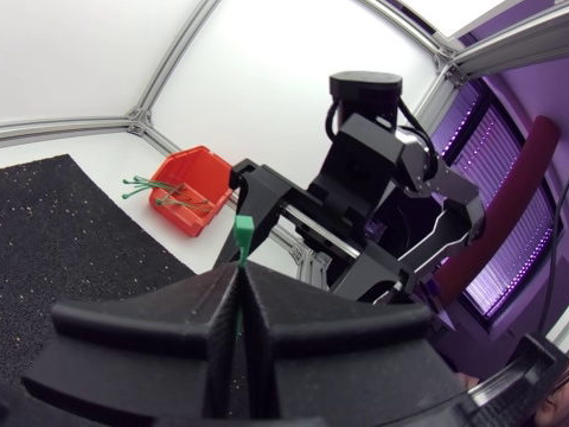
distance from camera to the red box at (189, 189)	69.0 cm.
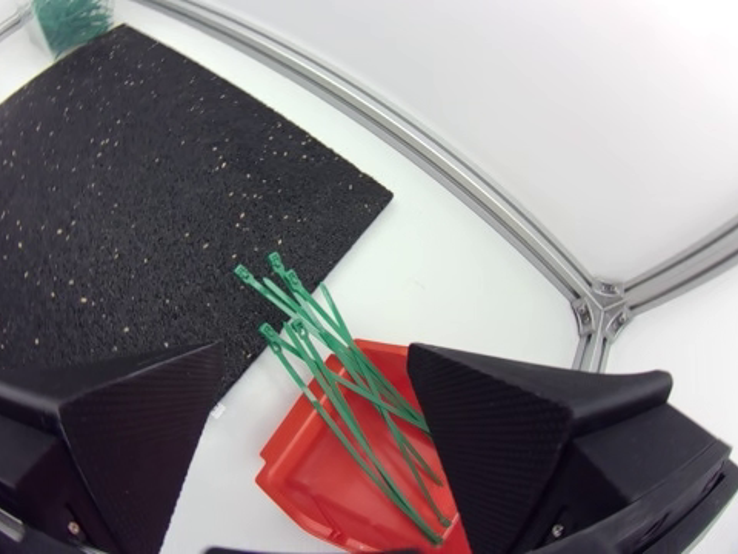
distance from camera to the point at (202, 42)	44.1 cm.
